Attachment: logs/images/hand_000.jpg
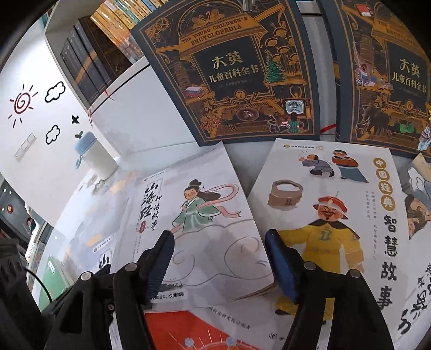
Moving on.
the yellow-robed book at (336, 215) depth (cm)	11
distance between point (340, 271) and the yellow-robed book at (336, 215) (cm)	5
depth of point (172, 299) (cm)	11
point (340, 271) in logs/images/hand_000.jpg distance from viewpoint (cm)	8
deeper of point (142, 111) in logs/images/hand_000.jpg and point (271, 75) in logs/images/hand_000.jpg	point (142, 111) in logs/images/hand_000.jpg
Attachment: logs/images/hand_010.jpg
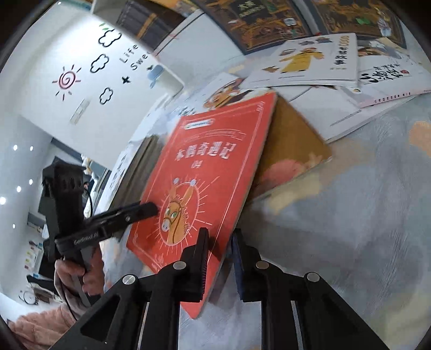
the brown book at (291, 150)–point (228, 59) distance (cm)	45
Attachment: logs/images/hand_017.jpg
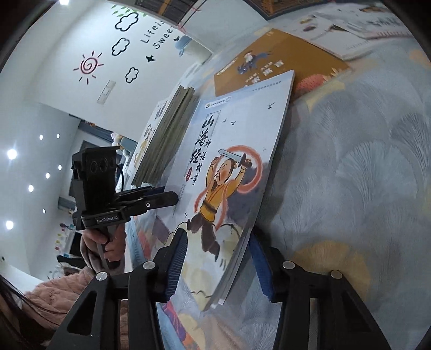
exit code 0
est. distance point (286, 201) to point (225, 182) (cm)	6
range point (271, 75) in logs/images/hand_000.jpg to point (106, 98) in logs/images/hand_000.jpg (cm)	34
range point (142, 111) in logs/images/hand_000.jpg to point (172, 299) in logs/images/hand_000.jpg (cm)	32
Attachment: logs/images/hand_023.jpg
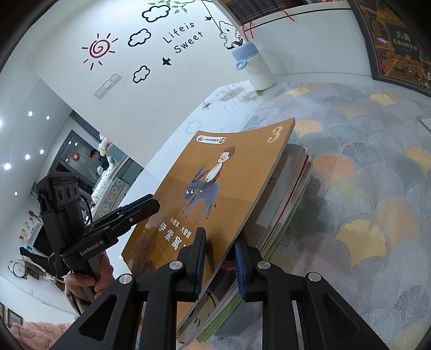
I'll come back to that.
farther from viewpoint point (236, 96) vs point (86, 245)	point (236, 96)
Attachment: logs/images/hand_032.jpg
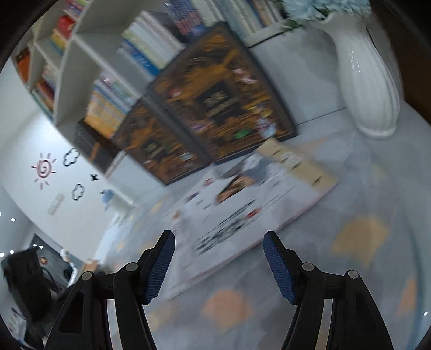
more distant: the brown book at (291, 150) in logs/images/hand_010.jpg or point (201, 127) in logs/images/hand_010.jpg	point (201, 127) in logs/images/hand_010.jpg
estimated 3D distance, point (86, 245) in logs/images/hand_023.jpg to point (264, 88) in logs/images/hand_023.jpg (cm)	48
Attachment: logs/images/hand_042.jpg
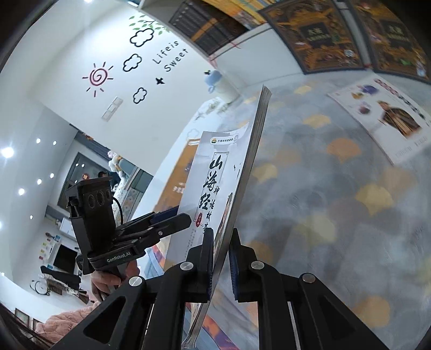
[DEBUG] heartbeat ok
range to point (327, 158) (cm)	21
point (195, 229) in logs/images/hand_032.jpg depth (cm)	26
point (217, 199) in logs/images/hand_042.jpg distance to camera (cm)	19
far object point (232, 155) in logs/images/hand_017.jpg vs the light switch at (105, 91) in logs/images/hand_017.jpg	light switch at (105, 91) in logs/images/hand_017.jpg
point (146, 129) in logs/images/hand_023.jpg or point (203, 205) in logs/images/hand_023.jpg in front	point (203, 205) in logs/images/hand_023.jpg
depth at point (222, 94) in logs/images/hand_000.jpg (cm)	19
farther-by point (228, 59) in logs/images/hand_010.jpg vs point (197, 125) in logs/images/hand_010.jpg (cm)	16
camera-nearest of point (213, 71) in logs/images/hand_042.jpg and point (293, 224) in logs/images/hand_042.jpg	point (293, 224) in logs/images/hand_042.jpg
